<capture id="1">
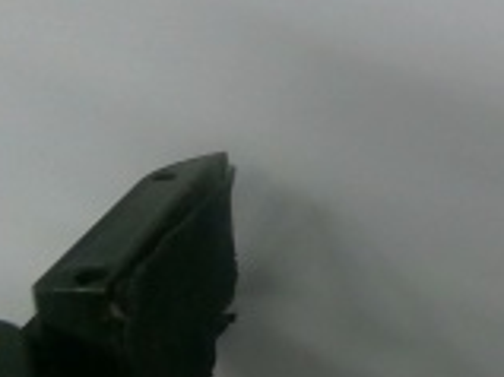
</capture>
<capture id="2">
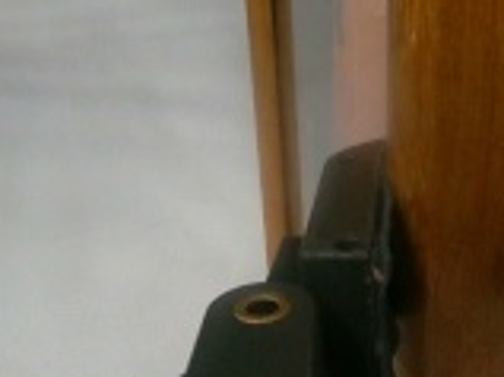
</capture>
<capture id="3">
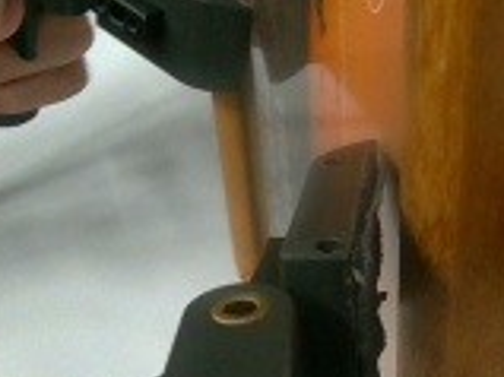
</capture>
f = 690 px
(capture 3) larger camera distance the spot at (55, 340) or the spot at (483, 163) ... spot at (55, 340)
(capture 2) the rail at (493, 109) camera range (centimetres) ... 7.0
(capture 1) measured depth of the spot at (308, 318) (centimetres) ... 12.7
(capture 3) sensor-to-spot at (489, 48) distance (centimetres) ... 6.5
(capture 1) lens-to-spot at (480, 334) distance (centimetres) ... 12.0
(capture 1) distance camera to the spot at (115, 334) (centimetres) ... 7.1
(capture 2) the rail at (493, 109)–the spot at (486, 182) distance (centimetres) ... 0.9
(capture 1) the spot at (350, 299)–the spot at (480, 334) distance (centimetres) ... 2.4
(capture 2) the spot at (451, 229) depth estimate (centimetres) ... 7.7
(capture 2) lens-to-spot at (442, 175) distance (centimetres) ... 7.3
